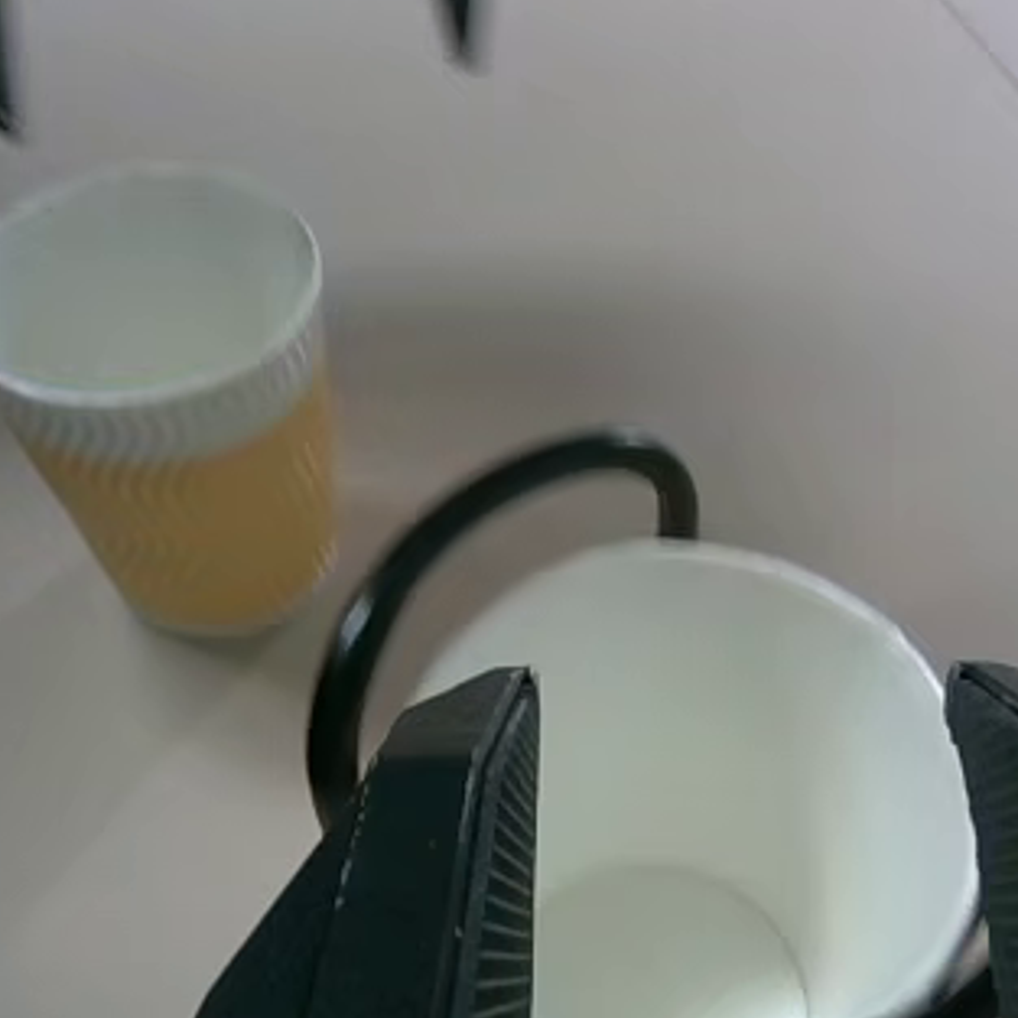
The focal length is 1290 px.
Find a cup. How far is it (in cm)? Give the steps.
Position in the image: (138, 310)
Edges: (62, 188), (324, 572)
Span in pixels = √((324 - 62)² + (572 - 188)²) = 465 px
Real span ≈ 9.9 cm
Depth = focal length · real span / span in pixels = 1290 · 9.9 / 465 = 27.5 cm
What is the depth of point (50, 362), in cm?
26.1
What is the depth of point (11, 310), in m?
0.254
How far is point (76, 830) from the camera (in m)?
0.270
